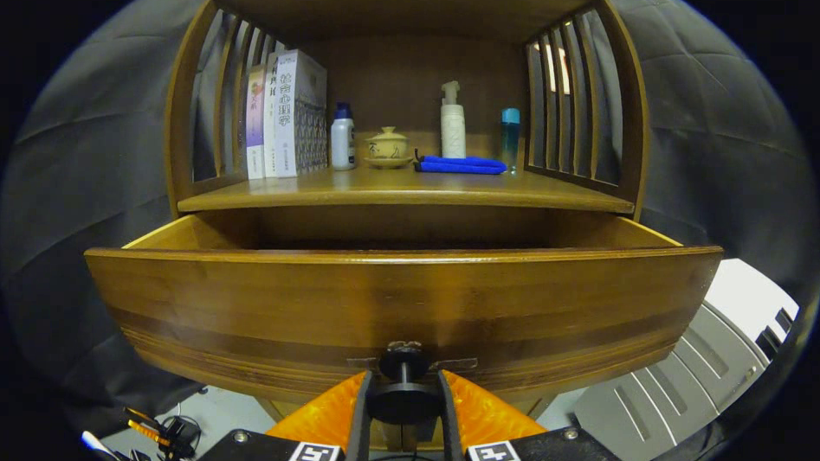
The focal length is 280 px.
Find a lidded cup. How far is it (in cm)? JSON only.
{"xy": [388, 146], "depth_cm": 43.6}
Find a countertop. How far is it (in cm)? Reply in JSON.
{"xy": [405, 188], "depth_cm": 25.5}
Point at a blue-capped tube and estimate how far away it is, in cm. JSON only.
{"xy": [510, 137], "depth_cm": 45.3}
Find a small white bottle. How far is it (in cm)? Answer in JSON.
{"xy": [342, 137], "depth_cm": 42.5}
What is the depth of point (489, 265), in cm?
13.0
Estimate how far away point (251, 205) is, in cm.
25.6
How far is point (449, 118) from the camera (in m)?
0.447
